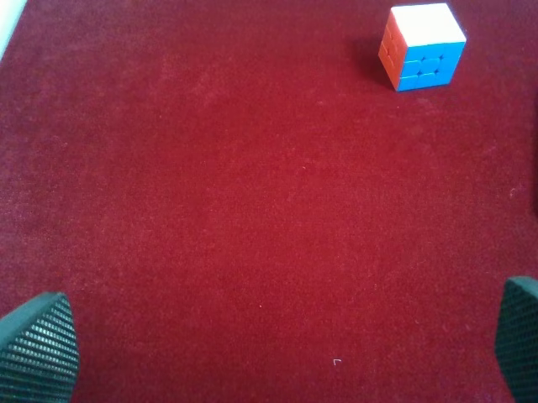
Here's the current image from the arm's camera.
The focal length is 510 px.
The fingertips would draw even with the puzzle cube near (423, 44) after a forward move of 374 mm.
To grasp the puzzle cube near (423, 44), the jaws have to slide right.
